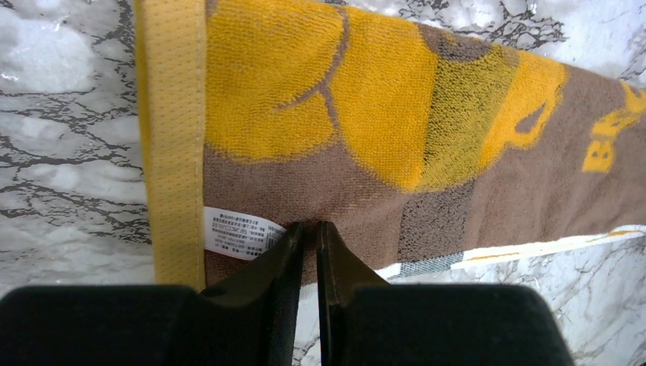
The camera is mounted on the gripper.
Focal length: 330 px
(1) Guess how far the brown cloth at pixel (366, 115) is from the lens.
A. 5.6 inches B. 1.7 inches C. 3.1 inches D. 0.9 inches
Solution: A
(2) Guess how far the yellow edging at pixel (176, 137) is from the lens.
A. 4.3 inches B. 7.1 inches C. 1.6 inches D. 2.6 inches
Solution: A
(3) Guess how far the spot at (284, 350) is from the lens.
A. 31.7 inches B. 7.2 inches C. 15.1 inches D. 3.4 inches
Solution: D
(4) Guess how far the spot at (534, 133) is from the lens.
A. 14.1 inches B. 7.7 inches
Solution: B
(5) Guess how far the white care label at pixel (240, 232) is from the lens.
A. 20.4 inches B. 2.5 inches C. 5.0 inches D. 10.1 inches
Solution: C
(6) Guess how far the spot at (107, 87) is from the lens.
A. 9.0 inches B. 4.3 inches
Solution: B
